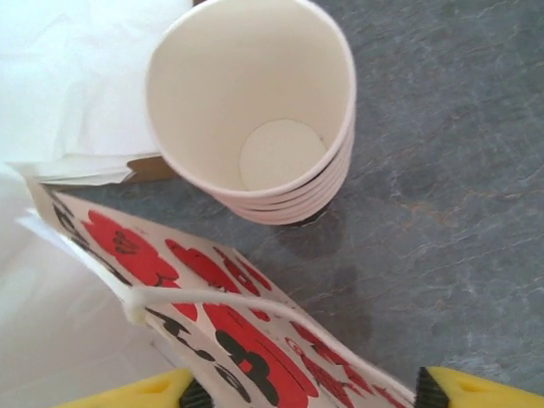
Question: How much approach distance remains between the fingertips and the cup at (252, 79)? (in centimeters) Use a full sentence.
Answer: The remaining forward travel before the fingers are even with the cup at (252, 79) is 15.2 cm.

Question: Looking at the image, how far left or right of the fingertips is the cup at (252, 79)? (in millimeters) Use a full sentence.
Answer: Centering the tool tip on the cup at (252, 79) calls for a sideways translation of 31 mm left.

